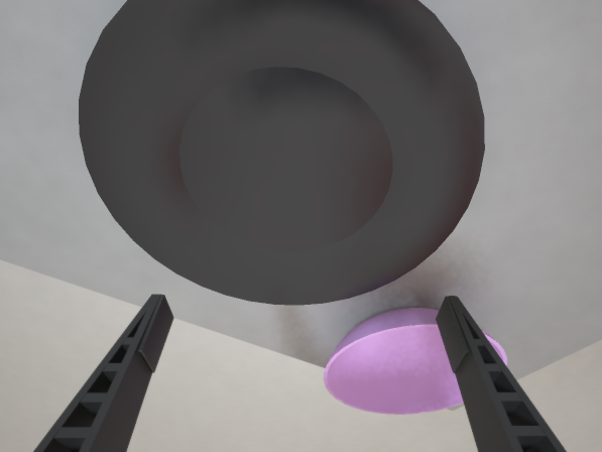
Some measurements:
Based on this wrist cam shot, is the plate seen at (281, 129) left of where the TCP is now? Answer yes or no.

yes

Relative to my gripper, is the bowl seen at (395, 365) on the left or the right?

right

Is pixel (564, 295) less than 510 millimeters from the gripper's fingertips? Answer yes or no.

yes

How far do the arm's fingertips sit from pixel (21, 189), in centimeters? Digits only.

21.7

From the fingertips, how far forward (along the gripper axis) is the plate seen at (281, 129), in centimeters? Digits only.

10.3

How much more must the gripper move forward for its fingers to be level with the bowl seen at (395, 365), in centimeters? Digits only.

9.1

